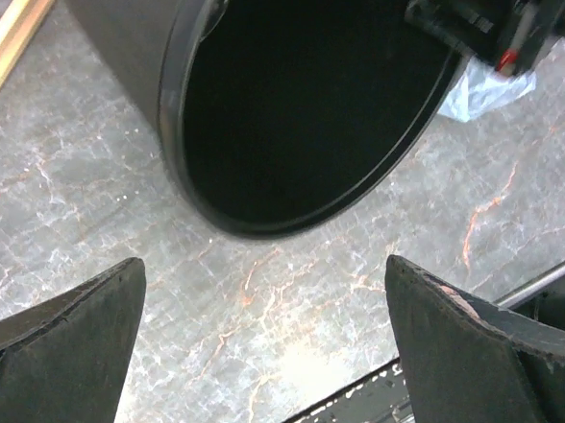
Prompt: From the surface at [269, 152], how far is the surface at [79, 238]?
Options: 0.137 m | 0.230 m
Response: 0.230 m

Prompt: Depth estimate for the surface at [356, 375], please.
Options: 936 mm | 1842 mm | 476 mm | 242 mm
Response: 476 mm

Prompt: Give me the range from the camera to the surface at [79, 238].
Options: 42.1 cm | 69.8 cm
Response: 42.1 cm

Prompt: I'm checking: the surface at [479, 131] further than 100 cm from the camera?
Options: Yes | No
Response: No

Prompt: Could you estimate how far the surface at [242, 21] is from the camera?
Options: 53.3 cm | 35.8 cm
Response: 35.8 cm

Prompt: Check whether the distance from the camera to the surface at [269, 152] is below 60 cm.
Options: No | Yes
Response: Yes

